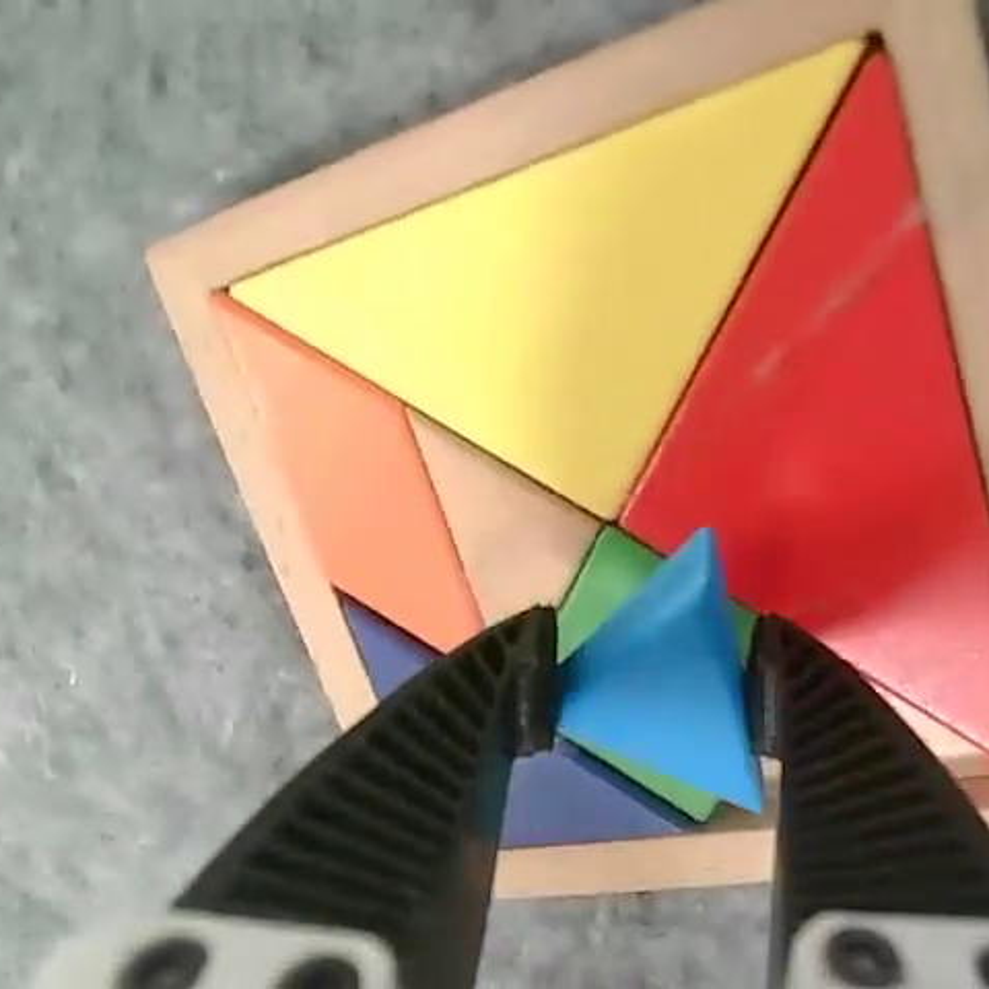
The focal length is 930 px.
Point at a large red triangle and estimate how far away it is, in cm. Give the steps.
Position in the image: (819, 444)
Opposite edges: (640, 485), (964, 414)
Span in pixels = sqrt((964 - 640)**2 + (485 - 414)**2) = 332 px
Real span ~ 4.4 cm
Depth = focal length * real span / span in pixels = 930 * 4.4 / 332 = 12.3 cm
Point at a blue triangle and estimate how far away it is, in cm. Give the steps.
Position in the image: (654, 680)
Opposite edges: (564, 697), (739, 668)
Span in pixels = sqrt((739 - 564)**2 + (697 - 668)**2) = 177 px
Real span ~ 2.3 cm
Depth = focal length * real span / span in pixels = 930 * 2.3 / 177 = 12.1 cm
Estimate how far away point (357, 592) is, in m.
0.16
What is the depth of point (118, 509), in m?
0.19
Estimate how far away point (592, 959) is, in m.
0.18
